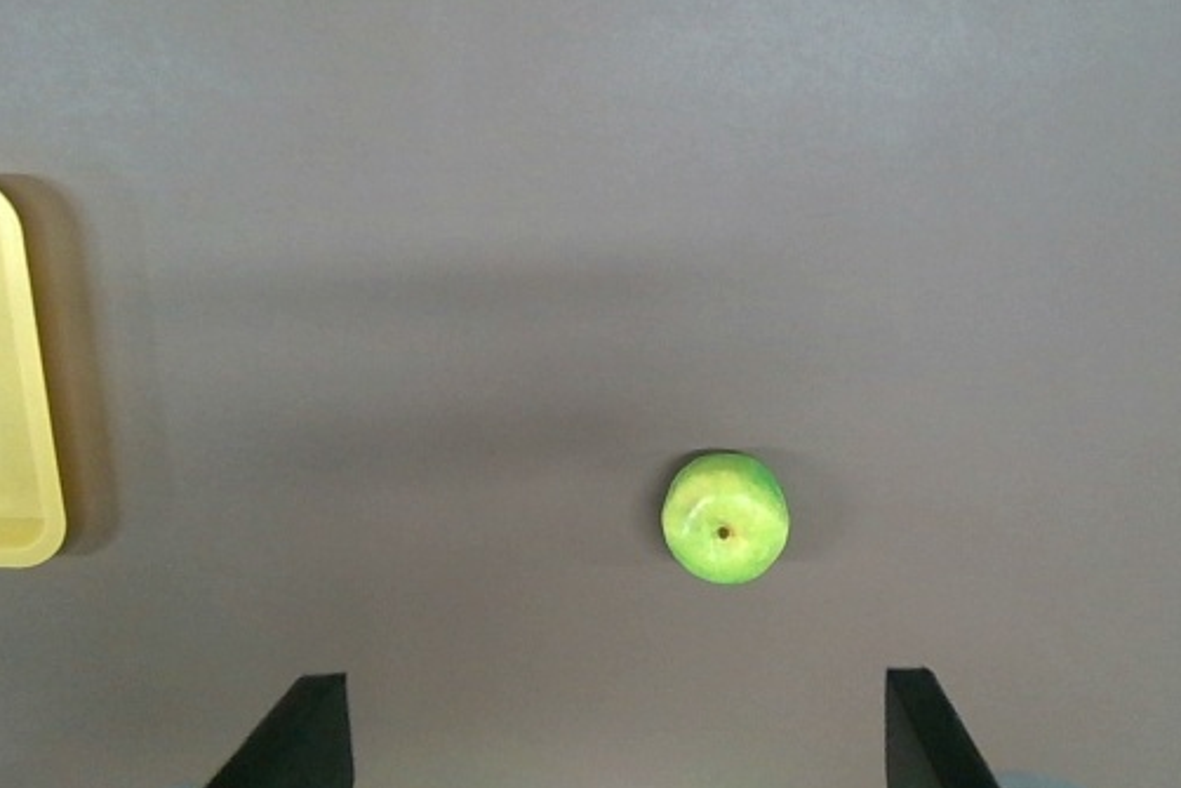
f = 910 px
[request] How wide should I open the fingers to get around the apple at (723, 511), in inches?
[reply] About 3.1 inches.
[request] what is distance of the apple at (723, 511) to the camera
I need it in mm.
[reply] About 559 millimetres.
